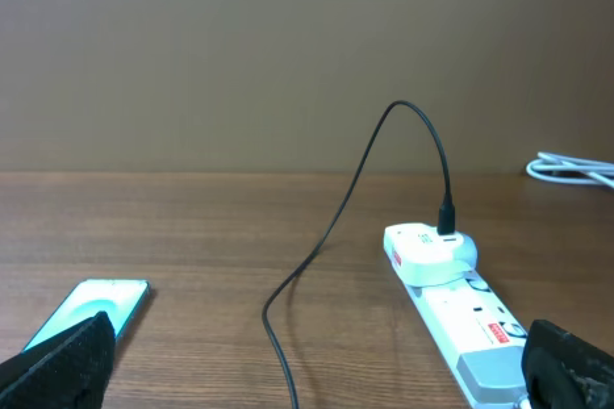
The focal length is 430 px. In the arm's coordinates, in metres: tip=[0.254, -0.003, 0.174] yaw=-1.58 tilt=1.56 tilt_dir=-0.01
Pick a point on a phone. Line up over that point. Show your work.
Phone: at (115, 296)
Where the gripper would land: below the picture
Error right in the picture ≈ -0.181 m
Error up in the picture ≈ 0.223 m
Picture right, in the arm's axes = (cos(yaw), sin(yaw)) = (cos(-1.58), sin(-1.58)) = (-0.009, -1.000)
Picture up, in the arm's axes = (-sin(yaw), cos(yaw)) = (1.000, -0.009)
Move = error right × picture right + error up × picture up = -0.181 × (-0.009, -1.000) + 0.223 × (1.000, -0.009) = (0.225, 0.179) m
New position = tip + move = (0.254, -0.003) + (0.225, 0.179) = (0.479, 0.176) m
Length of the move = √(0.225² + 0.179²) = 0.288 m
Lined up to begin with (within 0.02 m)? 0.288 ≥ 0.02, so no
